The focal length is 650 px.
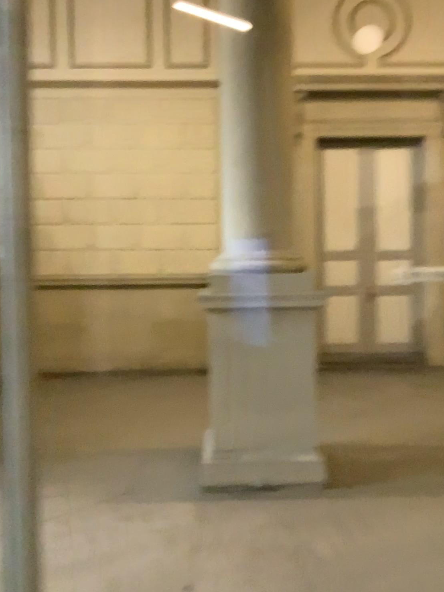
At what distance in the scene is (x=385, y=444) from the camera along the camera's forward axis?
491 centimetres

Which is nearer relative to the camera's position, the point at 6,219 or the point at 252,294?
the point at 6,219

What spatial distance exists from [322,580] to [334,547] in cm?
37

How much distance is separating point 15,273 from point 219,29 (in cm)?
352

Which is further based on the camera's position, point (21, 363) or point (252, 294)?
point (252, 294)

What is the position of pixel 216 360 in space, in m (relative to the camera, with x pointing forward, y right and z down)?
(4.45, -0.03, 0.44)

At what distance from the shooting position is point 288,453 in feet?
14.6

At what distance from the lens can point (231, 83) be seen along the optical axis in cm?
445

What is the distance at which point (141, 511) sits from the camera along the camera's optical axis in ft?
13.2

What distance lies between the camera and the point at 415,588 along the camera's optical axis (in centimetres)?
301

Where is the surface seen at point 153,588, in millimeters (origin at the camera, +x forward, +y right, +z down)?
(3106, -320, 1380)

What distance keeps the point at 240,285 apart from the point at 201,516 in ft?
4.89

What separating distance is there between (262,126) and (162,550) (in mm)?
2769

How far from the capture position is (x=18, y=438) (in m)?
1.43

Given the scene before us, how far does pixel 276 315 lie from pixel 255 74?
1676 mm

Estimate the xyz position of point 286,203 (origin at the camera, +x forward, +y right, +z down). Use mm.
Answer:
(4527, 451, -647)

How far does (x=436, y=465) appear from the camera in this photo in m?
4.59

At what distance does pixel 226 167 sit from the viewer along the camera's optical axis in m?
4.51

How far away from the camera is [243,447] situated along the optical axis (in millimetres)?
4460

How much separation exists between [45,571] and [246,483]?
1523mm

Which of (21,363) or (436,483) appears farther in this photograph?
(436,483)
